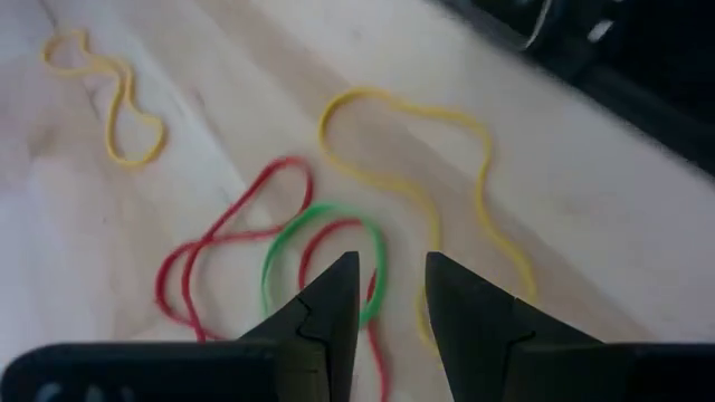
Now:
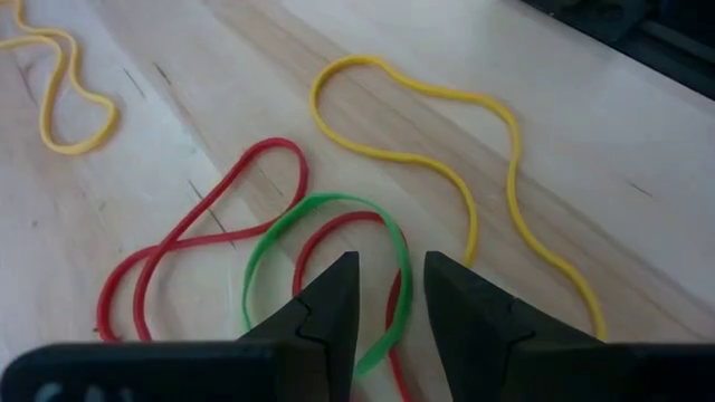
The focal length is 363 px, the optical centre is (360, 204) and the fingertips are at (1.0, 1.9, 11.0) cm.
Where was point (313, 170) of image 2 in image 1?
[317, 184]
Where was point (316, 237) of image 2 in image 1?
[317, 237]
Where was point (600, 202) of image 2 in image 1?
[538, 215]
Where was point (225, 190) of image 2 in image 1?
[249, 197]
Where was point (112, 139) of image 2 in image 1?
[161, 152]
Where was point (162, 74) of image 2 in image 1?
[199, 97]
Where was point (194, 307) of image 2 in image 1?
[226, 288]
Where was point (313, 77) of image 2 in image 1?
[322, 106]
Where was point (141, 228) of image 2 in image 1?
[185, 225]
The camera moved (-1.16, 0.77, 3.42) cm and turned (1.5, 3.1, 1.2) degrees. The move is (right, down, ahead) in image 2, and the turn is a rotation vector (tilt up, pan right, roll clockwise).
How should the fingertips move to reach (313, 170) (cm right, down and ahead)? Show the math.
Match in image 1: (317, 184)
Lens distortion: small
With the camera's turn undone = (317, 184) rotated by (-1.5, -3.1, -1.2) degrees = (297, 195)
Disparity in y = 195 - 170 = 25 px
Pixels from centre = 195 - 204 = -9 px
Depth = (focal length · move down - pixels from centre · move ahead) / disparity = (363 · 0.77 - (-9) · 3.42) / 25 = (279.51 - (-30.78)) / 25 = 310.29 / 25 = 12.4 cm
Right of the camera = (x - centre x) · depth / focal length = (313 - 360) · 12.4 / 363 = -1.6 cm
Down from the camera = (y - centre y) · depth / focal length = (170 - 204) · 12.4 / 363 = -1.2 cm
From the fingertips = (right, down, depth) - fingertips = (-1.6, -1.2, 12.4) - (1.0, 1.9, 11.0) = (-2.6, -3.1, 1.4) cm
Would the fingertips close on that exact spot? no
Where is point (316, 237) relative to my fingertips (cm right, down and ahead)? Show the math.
Match in image 1: (317, 237)
Lens distortion: small
With the camera's turn undone = (317, 237) rotated by (-1.5, -3.1, -1.2) degrees = (298, 248)
Disparity in x = 298 - 316 = -18 px
Pixels from centre = 298 - 360 = -62 px
Depth = (focal length · move right - pixels from centre · move ahead) / disparity = (363 · (-1.16) - (-62) · 3.42) / (-18) = (-421.08 - (-212.04)) / (-18) = -209.04 / (-18) = 11.6 cm
Right of the camera = (x - centre x) · depth / focal length = (316 - 360) · 11.6 / 363 = -1.4 cm
Down from the camera = (y - centre y) · depth / focal length = (237 - 204) · 11.6 / 363 = 1.1 cm
From the fingertips = (right, down, depth) - fingertips = (-1.4, 1.1, 11.6) - (1.0, 1.9, 11.0) = (-2.4, -0.8, 0.6) cm
Would the fingertips close on that exact spot? maybe
